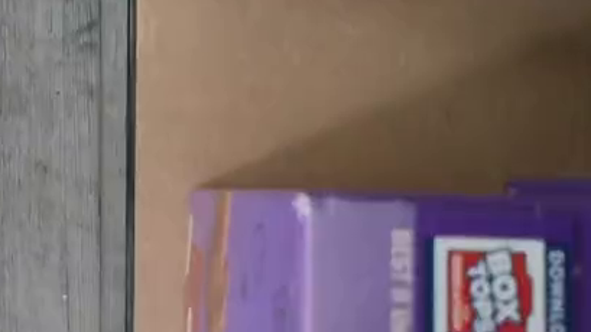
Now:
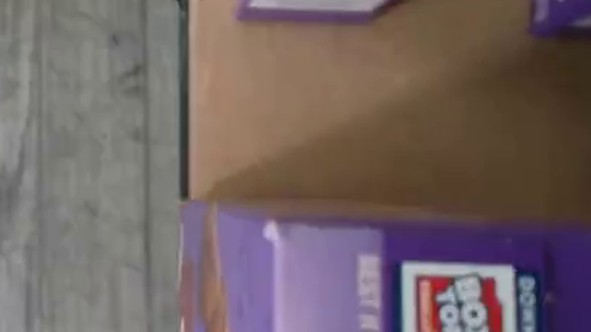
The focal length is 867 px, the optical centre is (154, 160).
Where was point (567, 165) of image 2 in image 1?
[523, 120]
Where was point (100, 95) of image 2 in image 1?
[53, 52]
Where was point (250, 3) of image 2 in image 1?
out of view
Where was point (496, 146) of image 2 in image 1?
[450, 100]
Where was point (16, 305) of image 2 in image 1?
out of view
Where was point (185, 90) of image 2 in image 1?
[132, 40]
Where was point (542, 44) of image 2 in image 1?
out of view
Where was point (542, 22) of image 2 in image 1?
out of view
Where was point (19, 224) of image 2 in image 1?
out of view
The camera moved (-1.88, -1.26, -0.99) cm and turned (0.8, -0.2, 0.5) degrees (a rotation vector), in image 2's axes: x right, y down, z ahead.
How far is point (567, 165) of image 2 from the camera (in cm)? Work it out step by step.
Same point in image 1: (523, 120)
Lens distortion: small
With the camera's turn undone = (523, 120) rotated by (-0.8, 0.2, -0.5) degrees = (526, 129)
Parallax in x = 526 − 567 = -41 px
Pixels from centre = 526 − 154 = 372 px
Depth = (focal length × move right − pixels from centre × move ahead) ÷ parallax = (867 × (-1.88) − 372 × (-0.99)) ÷ (-41) = (-1629.96 − (-368.28)) ÷ (-41) = -1261.68 ÷ (-41) = 30.8 cm
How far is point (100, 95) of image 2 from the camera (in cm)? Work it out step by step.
Same point in image 1: (53, 52)
Lens distortion: small
With the camera's turn undone = (53, 52) rotated by (-0.8, 0.2, -0.5) degrees = (55, 65)
Parallax in x = 55 − 100 = -45 px
Pixels from centre = 55 − 154 = -99 px
Depth = (focal length × move right − pixels from centre × move ahead) ÷ parallax = (867 × (-1.88) − (-99) × (-0.99)) ÷ (-45) = (-1629.96 − 98.01) ÷ (-45) = -1727.97 ÷ (-45) = 38.4 cm
